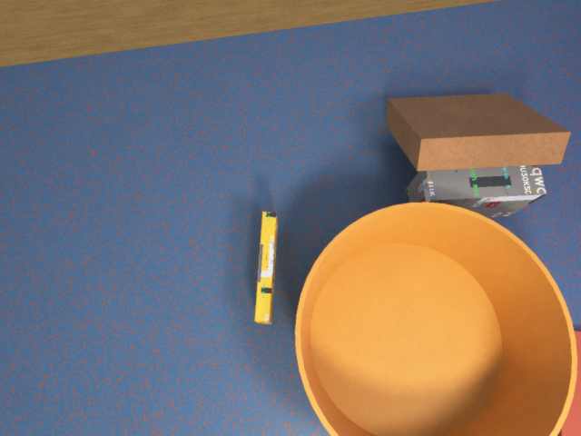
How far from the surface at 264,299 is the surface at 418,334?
18.8 cm

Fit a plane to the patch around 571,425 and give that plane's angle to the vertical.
90°

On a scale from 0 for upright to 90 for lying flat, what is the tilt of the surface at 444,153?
42°

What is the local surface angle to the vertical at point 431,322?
90°

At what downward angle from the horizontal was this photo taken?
74°

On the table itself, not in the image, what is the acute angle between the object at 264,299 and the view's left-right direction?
87°

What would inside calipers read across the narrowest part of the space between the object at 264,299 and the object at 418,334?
3.0 cm

